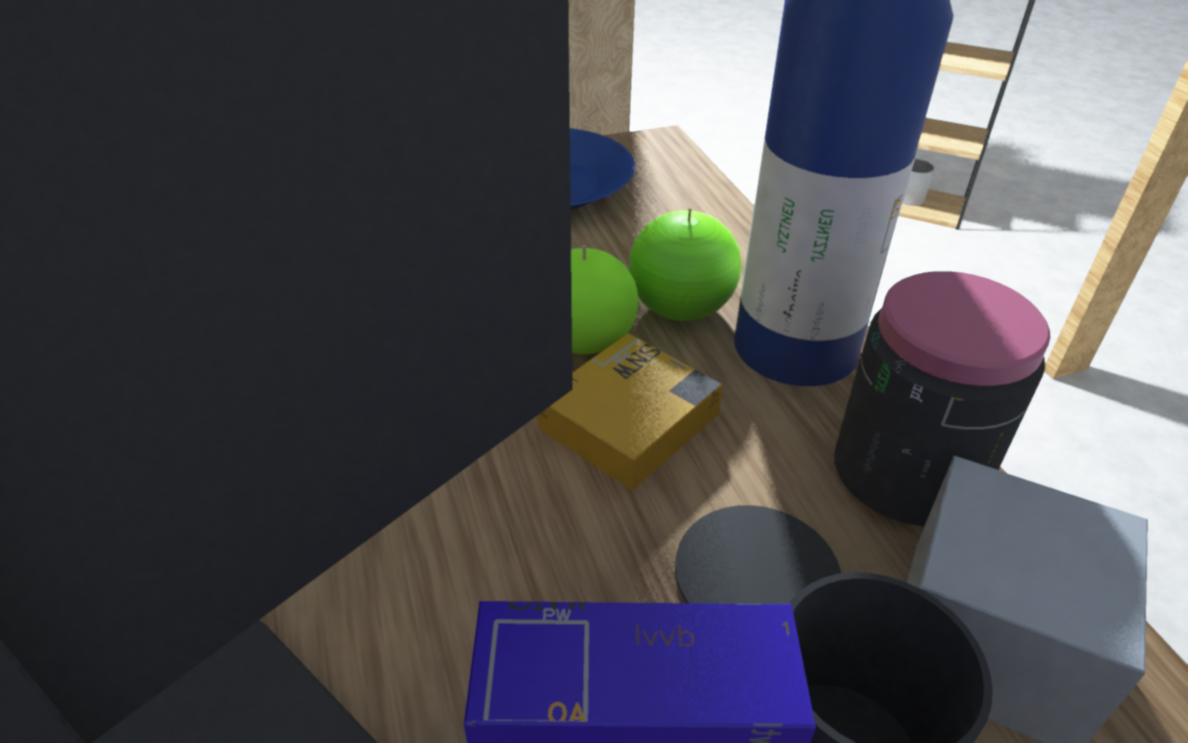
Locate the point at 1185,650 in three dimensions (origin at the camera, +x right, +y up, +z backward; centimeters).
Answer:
(97.5, -46.0, -139.9)

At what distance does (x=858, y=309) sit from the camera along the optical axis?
538 millimetres

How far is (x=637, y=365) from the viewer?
545 millimetres

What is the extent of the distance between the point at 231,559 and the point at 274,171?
13.8 centimetres

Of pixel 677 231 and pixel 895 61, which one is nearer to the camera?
pixel 895 61

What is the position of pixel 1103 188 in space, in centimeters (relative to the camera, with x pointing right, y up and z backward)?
(154.9, 55.8, -258.2)

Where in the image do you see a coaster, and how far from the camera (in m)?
(750,557), 0.460 m

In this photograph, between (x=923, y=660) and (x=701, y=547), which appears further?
(x=701, y=547)

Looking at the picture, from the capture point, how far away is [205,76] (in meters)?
0.21

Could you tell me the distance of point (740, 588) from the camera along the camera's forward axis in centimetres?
44.5

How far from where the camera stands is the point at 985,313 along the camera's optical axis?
1.419 feet

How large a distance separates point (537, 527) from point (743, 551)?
0.12m

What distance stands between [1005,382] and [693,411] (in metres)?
0.18

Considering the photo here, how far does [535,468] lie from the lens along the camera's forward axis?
0.51 metres

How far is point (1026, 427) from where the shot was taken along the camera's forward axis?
179.2 centimetres

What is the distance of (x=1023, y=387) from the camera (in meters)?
0.42

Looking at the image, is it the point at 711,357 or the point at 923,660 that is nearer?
the point at 923,660

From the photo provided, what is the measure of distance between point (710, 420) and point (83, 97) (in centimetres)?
40.8
